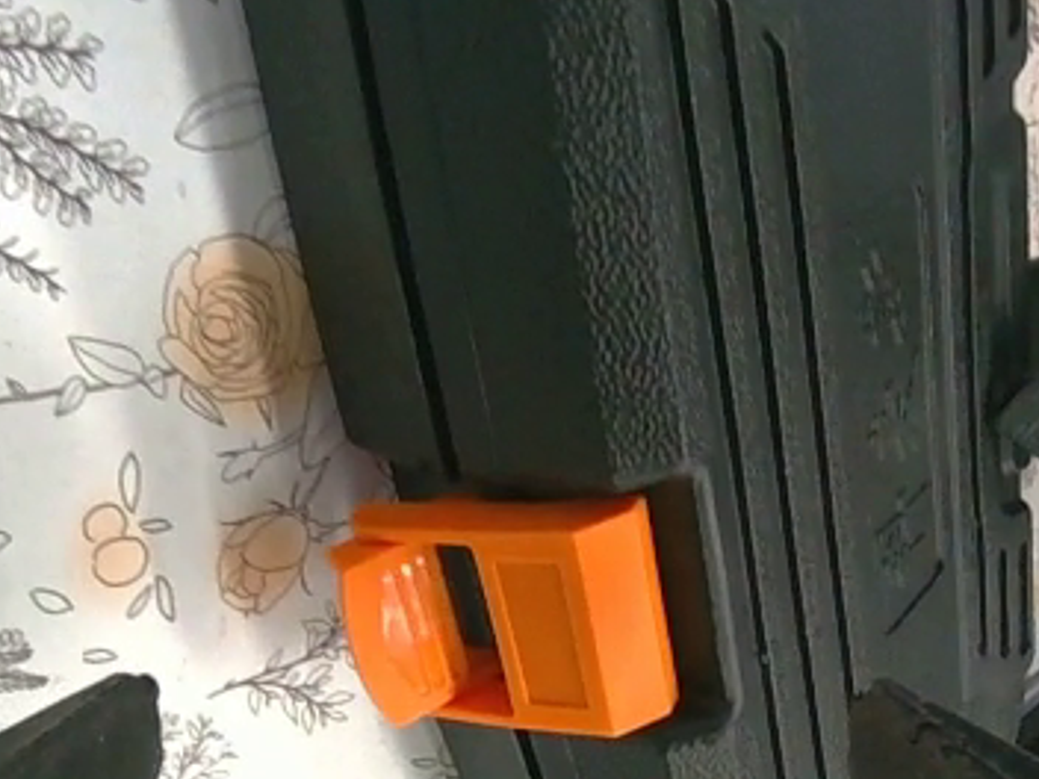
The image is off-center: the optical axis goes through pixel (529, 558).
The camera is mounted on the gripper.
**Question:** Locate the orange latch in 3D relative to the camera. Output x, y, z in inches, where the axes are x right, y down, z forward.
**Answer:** [0.2, 0.1, 6.5]

